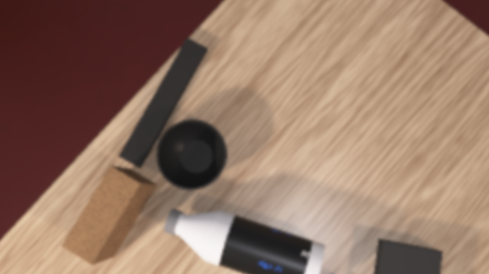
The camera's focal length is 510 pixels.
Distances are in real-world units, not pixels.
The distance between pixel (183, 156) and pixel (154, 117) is 6.4cm.
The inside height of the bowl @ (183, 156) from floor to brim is 3.5cm.
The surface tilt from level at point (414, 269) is 0 deg.
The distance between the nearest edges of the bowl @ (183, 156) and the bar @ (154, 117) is 1.9cm.
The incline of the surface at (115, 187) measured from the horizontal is 0 deg.
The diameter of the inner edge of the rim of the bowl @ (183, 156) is 8.3cm.
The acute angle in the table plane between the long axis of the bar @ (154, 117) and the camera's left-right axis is 61 deg.
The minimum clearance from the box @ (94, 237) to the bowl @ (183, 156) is 1.8cm.
